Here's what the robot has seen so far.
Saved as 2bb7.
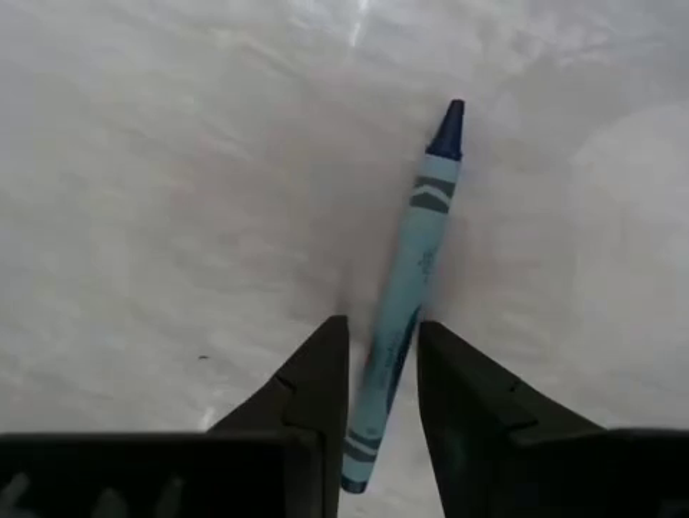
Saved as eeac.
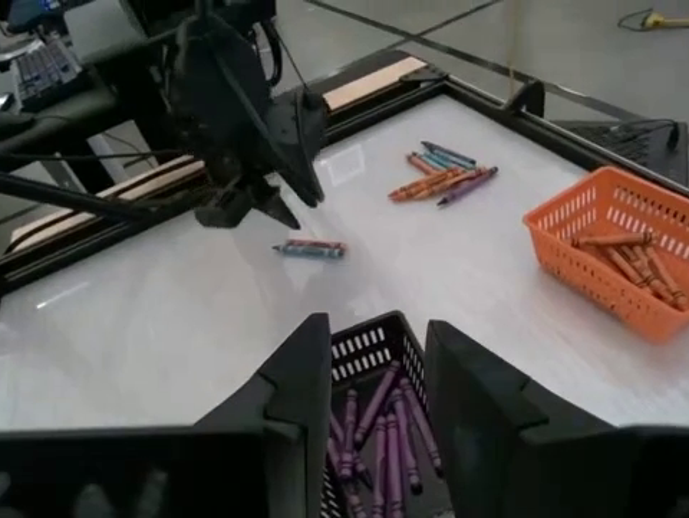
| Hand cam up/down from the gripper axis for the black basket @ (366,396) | Down |
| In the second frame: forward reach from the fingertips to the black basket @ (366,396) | 9 inches |
